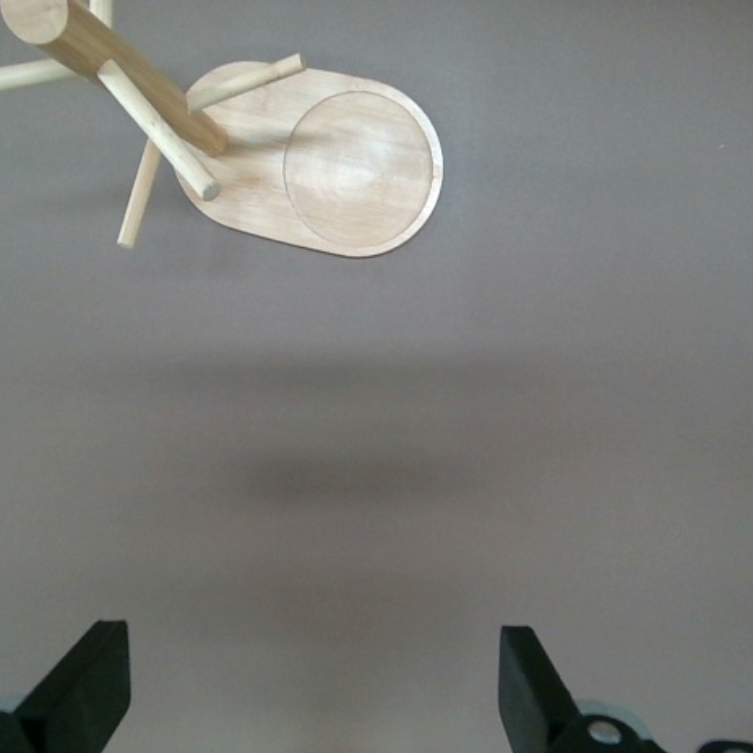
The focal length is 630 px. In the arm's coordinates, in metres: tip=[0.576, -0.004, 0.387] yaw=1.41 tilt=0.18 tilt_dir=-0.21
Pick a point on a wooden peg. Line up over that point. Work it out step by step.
Wooden peg: at (62, 28)
Spot straight below the gripper: (348, 350)
Error right in the image ≈ -0.093 m
Error up in the image ≈ 0.174 m
Image right, in the arm's axes = (cos(yaw), sin(yaw)) = (cos(1.41), sin(1.41)) = (0.160, 0.987)
Image up, in the arm's axes = (-sin(yaw), cos(yaw)) = (-0.987, 0.160)
Move = error right × image right + error up × image up = -0.093 × (0.160, 0.987) + 0.174 × (-0.987, 0.160) = (-0.187, -0.064) m
Goal = tip + move = (0.576, -0.004) + (-0.187, -0.064) = (0.389, -0.068) m
Length of the move = √((-0.187)² + (-0.064)²) = 0.198 m
Already lined up (within 0.02 m)? 0.198 ≥ 0.02, so no
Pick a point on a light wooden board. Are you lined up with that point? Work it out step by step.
Light wooden board: at (328, 166)
Spot straight below the gripper: (348, 350)
Error right in the image ≈ -0.012 m
Error up in the image ≈ 0.150 m
Image right, in the arm's axes = (cos(yaw), sin(yaw)) = (cos(1.41), sin(1.41)) = (0.160, 0.987)
Image up, in the arm's axes = (-sin(yaw), cos(yaw)) = (-0.987, 0.160)
Move = error right × image right + error up × image up = -0.012 × (0.160, 0.987) + 0.150 × (-0.987, 0.160) = (-0.150, 0.012) m
Goal = tip + move = (0.576, -0.004) + (-0.150, 0.012) = (0.426, 0.008) m
Length of the move = √((-0.150)² + 0.012²) = 0.150 m
Lined up (within 0.02 m)? 0.150 ≥ 0.02, so no
